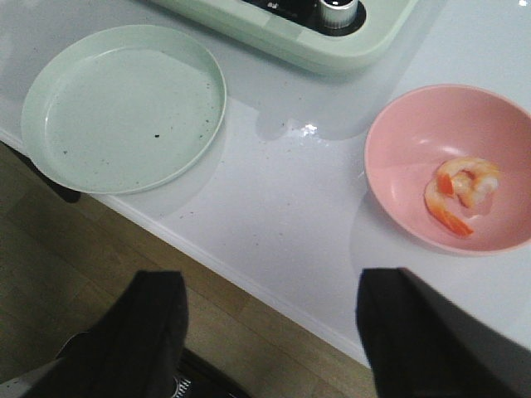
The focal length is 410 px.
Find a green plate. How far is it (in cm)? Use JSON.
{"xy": [124, 109], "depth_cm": 38.9}
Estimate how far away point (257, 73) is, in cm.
40.4
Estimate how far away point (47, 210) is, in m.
1.243
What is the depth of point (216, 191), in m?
0.352
